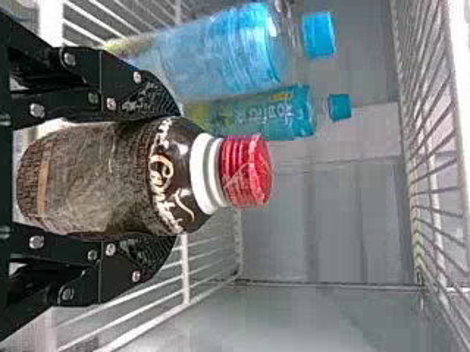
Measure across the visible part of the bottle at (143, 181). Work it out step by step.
Real size ≈ 5.1 cm
Edge pixels: (143, 122), (143, 232)
Size in the image = 232 − 122 = 110 px
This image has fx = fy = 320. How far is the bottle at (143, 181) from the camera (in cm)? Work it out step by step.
Distance = focal length × real size / size in the image = 320 × 5.1 / 110 = 14.8 cm
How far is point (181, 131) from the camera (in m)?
0.146
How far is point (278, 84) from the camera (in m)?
0.258
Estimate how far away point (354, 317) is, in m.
0.347
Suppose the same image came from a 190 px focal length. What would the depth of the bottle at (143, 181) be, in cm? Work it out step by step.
Distance = focal length × real size / size in the image = 190 × 5.1 / 110 = 8.8 cm
